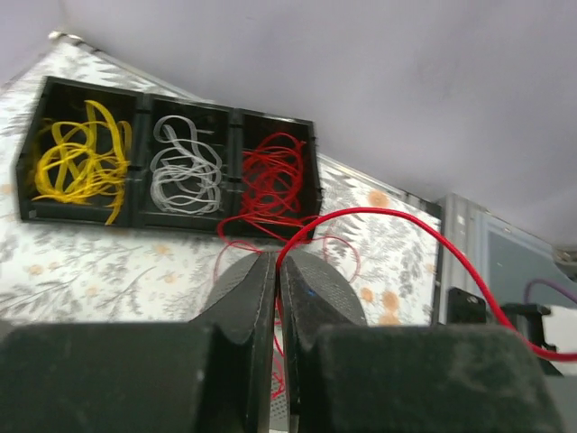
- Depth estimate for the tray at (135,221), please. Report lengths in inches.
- It's about 16.9 in away.
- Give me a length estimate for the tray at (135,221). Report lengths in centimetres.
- That's around 35.9 cm.
